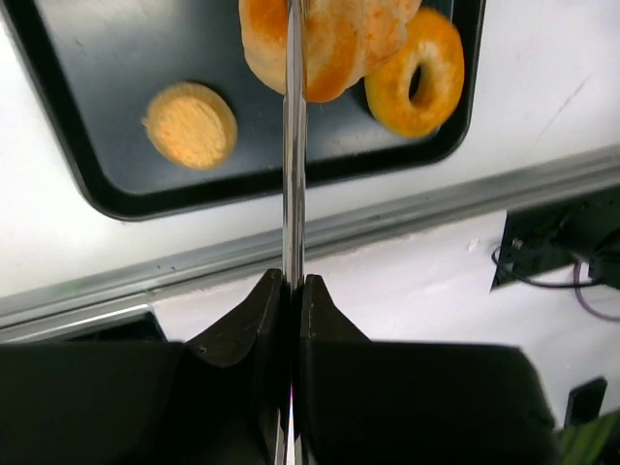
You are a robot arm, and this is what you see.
For this photo, is the point at column 359, row 166 or the point at column 554, row 164 closer to the camera? -> point at column 359, row 166
What's the camera depth reading for the point at column 89, row 126? Measure in cm. Number only. -> 29.3
Would the point at column 563, row 308 be farther from the viewpoint than the point at column 140, row 207? True or false? -> True
Give me the range from the camera to the point at column 105, row 437. Measure in cm. Number only. -> 2.9
If I'm looking through this camera, how far away is the point at column 517, row 281? Measure in cm. Number only. -> 51.5
